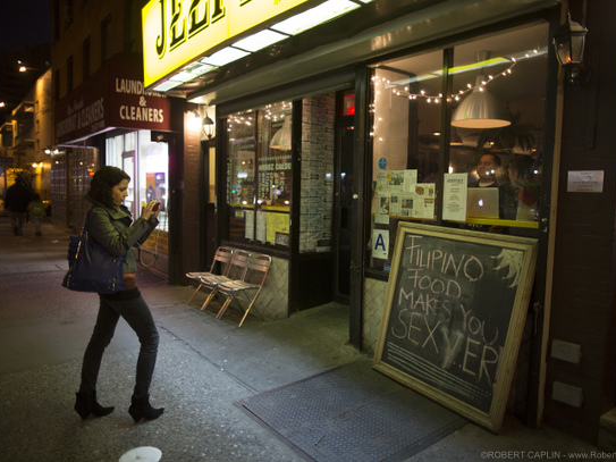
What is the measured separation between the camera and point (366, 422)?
3577mm

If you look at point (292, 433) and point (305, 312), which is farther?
point (305, 312)

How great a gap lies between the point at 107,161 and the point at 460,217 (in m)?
12.5

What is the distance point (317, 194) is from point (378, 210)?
1610 mm

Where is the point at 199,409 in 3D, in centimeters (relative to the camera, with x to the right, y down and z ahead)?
(-91, 149, 382)

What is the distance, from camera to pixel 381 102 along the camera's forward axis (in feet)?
16.6

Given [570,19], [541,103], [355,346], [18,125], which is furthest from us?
[18,125]

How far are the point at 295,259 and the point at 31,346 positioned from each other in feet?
10.7

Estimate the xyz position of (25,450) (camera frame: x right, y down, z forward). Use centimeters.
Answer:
(-198, 153, 324)

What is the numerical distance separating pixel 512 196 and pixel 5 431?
4.41 m

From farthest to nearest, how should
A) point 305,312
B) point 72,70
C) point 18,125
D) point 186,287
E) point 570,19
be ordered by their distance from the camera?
point 18,125 > point 72,70 > point 186,287 > point 305,312 > point 570,19

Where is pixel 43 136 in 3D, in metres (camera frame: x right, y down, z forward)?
(-13.74, -4.90, 24.07)

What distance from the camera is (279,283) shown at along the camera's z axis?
21.2 feet

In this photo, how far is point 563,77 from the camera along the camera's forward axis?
329 centimetres

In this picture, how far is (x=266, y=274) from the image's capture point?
6.50 metres

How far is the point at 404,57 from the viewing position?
15.0 feet

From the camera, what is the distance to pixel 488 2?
334 cm

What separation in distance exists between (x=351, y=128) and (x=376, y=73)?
1487mm

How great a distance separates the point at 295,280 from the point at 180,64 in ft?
10.7

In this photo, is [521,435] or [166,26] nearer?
[521,435]

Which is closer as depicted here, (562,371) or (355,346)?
(562,371)

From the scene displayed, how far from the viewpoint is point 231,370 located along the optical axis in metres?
4.62

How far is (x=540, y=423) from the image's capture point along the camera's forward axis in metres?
3.49
